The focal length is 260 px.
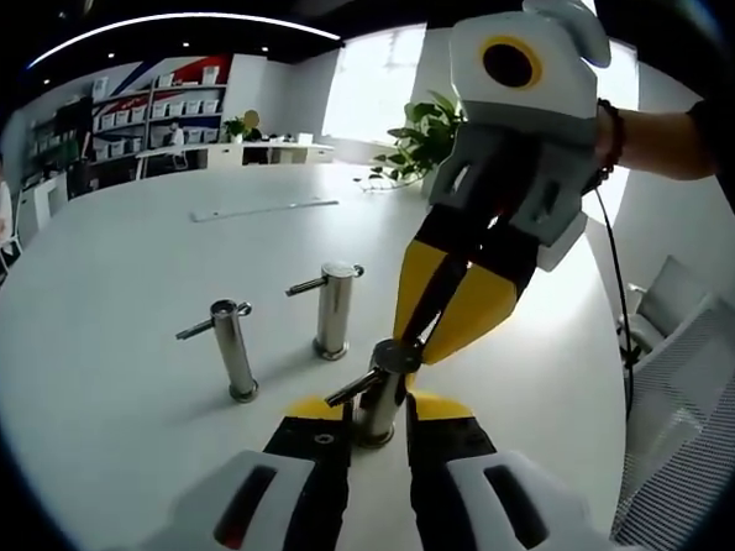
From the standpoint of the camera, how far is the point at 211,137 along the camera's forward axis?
3734mm

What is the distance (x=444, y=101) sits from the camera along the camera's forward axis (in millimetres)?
666

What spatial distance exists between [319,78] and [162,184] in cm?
447.4

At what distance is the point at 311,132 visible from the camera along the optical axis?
4026 mm

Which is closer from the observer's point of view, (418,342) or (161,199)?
(418,342)

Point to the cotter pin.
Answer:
(351, 387)

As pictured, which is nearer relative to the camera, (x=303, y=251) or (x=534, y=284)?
(x=303, y=251)

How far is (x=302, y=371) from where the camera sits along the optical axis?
15.8 cm

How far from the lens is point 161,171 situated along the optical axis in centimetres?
269.0

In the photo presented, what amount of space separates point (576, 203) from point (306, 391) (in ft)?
0.57

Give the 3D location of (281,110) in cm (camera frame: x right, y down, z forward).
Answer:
(-180.8, -341.6, 443.5)

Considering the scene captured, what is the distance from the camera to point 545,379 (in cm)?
17.7

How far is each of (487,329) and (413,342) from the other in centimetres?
3.2

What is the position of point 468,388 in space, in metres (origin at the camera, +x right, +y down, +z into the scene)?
(0.072, 0.081, 0.165)

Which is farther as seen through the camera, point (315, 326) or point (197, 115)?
point (197, 115)

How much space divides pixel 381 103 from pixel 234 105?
2.98m

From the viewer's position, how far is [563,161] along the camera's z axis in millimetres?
90

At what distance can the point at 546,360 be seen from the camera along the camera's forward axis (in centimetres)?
19.9
